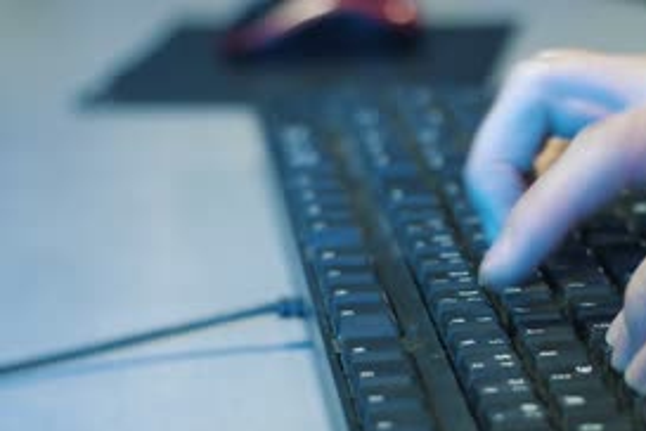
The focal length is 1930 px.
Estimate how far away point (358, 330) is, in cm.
61.6
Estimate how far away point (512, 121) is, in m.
0.743
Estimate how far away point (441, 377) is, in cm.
59.1
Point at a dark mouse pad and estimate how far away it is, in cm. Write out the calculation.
Position in the image: (287, 76)
Edges: (88, 100), (500, 48)
Apparent size = sqrt((500 - 88)**2 + (100 - 48)**2) = 415 px
Physical size ~ 23.2 cm
Depth = focal length * physical size / apparent size = 1930 * 23.2 / 415 = 107.9 cm
